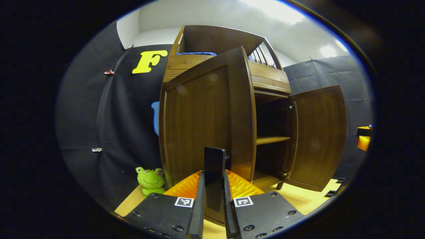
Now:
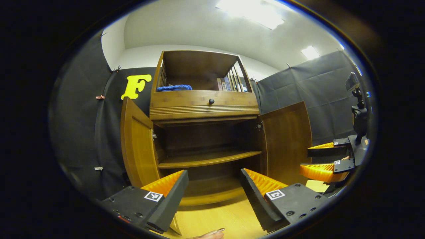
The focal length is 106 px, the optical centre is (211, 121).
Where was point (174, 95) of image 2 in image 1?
[197, 58]
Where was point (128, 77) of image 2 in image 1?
[142, 53]
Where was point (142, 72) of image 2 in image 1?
[158, 48]
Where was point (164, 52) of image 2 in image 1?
[185, 26]
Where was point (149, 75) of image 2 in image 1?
[165, 51]
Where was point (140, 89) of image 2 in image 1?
[154, 63]
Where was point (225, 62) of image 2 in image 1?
[251, 42]
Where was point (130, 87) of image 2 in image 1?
[143, 62]
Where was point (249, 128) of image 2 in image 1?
[276, 110]
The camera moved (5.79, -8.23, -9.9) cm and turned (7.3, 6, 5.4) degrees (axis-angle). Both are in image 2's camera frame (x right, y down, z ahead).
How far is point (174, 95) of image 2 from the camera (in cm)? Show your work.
Match in image 1: (197, 58)
Lens distortion: too large to triangulate
Depth ≈ 46.0 cm
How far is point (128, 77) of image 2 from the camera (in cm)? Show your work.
Match in image 1: (142, 53)
Lens distortion: too large to triangulate
Depth ≈ 74.8 cm
